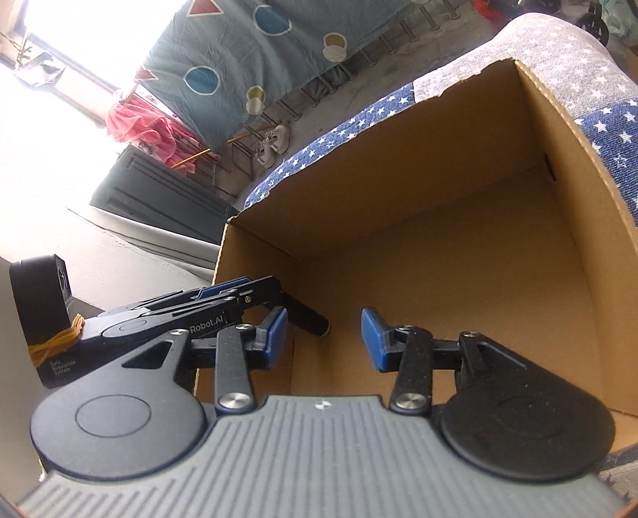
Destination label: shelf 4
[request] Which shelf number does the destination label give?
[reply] Shelf 4
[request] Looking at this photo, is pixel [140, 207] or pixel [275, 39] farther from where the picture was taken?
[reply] Pixel [275, 39]
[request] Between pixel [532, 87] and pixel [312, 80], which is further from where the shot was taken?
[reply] Pixel [312, 80]
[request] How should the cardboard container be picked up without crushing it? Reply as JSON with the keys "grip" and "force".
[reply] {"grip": "pinch one side wall at its open rim", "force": "gentle"}
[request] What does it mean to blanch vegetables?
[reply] Boil briefly, then cool in ice water
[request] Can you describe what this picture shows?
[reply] A black and grey gripper with blue-tipped fingers is held in front of an open, empty cardboard box in a room with star-patterned fabric, a hanging cloth and a pair of shoes in the background.
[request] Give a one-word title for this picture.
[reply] Gripper
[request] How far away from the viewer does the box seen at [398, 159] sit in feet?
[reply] About 0.8 feet
